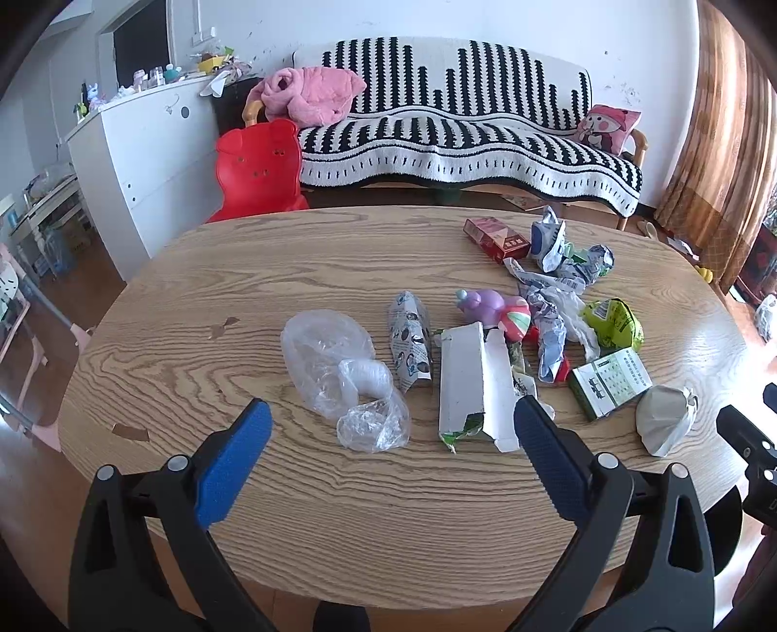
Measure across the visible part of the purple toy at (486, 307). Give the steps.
Actual size ≈ 3.2 cm
Edge pixels: (482, 323), (491, 289)
Apparent size = sqrt((491 - 482)^2 + (323 - 289)^2) = 35 px
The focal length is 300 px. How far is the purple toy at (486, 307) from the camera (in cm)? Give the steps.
Depth = focal length * actual size / apparent size = 300 * 3.2 / 35 = 27.4 cm
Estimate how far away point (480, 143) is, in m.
0.871
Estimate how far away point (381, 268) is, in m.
0.379
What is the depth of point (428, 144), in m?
0.882
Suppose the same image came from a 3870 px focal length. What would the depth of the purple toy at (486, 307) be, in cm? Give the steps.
Depth = focal length * actual size / apparent size = 3870 * 3.2 / 35 = 353.8 cm
